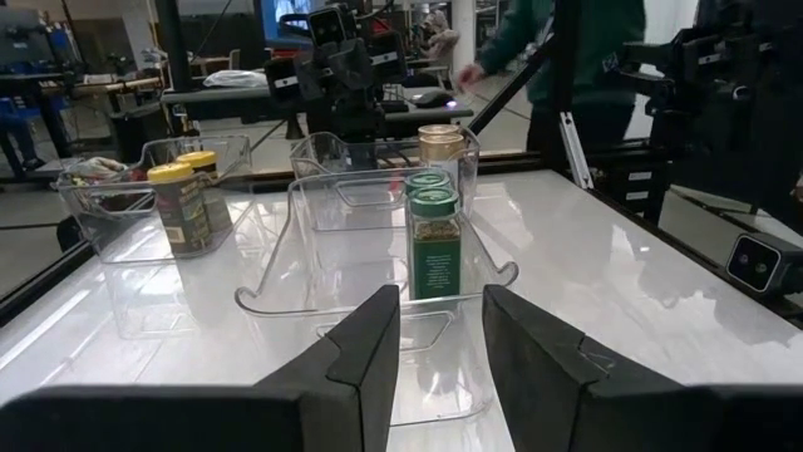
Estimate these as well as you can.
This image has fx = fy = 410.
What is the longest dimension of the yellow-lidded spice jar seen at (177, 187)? 11.4 cm
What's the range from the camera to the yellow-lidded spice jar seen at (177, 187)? 48.8 cm
